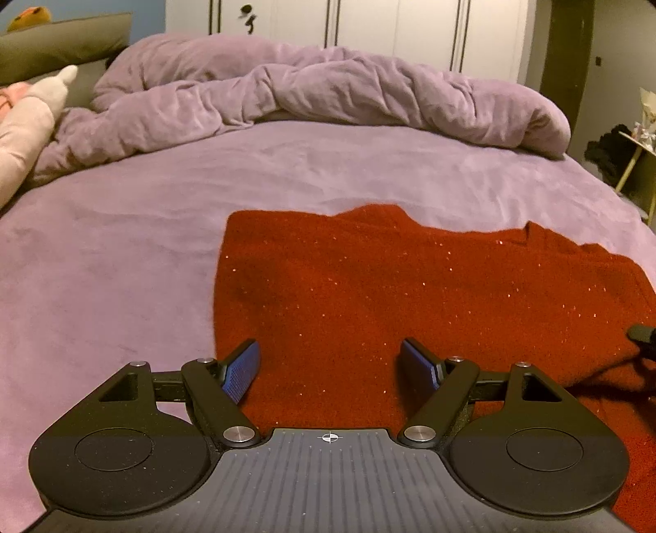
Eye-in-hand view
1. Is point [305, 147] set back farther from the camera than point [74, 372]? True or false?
true
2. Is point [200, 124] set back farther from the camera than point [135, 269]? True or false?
true
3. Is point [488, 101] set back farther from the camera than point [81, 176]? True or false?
true
